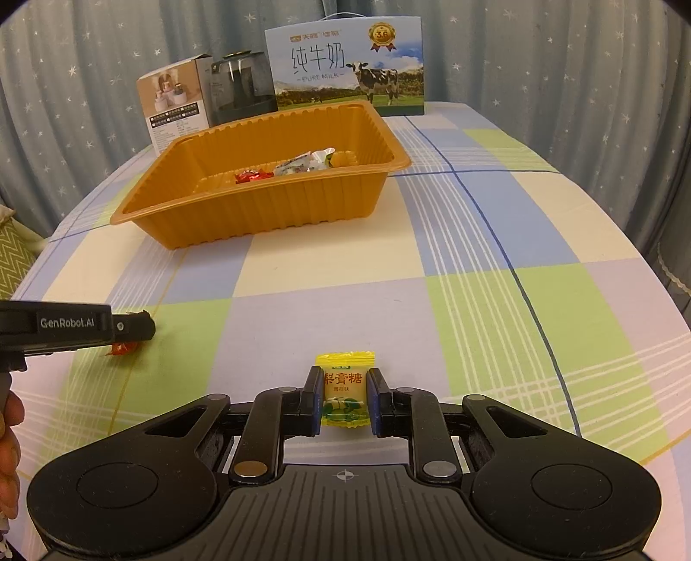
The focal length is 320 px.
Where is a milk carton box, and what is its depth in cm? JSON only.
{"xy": [346, 68], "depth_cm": 46.7}
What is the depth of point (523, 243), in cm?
25.1
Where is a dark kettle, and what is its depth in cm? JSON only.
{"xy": [241, 86], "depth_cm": 47.0}
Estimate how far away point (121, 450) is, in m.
0.053
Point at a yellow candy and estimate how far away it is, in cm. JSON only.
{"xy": [344, 391], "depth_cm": 13.3}
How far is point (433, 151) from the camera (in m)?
0.393
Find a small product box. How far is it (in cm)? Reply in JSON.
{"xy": [178, 104], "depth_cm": 47.9}
